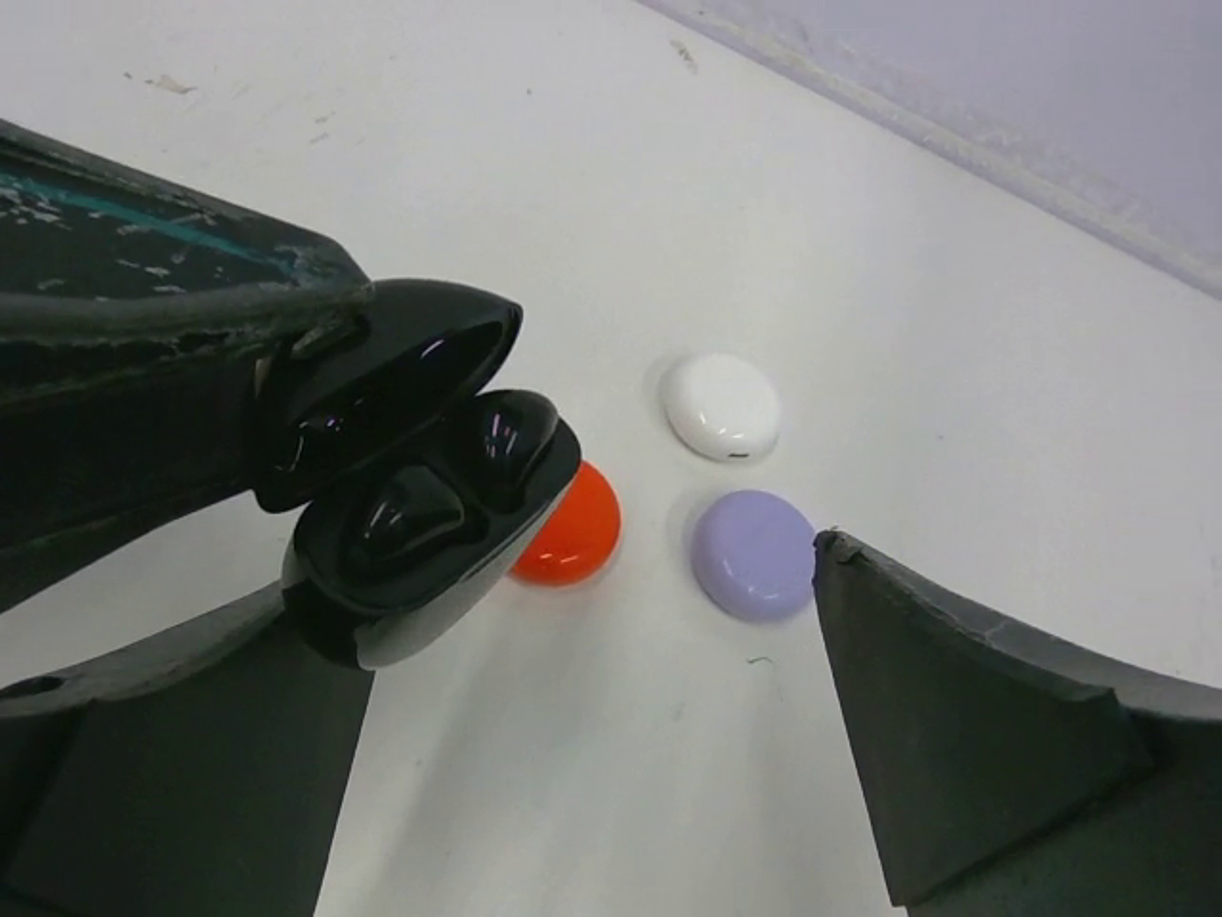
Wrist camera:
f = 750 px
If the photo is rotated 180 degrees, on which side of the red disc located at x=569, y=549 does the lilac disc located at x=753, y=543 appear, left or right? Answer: left
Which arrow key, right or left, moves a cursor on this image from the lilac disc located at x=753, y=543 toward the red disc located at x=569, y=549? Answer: left
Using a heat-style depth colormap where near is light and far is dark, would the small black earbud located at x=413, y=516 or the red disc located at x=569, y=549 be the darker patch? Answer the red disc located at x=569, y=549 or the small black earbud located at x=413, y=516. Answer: the red disc
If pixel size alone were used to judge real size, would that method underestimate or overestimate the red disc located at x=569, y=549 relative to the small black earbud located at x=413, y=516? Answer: underestimate
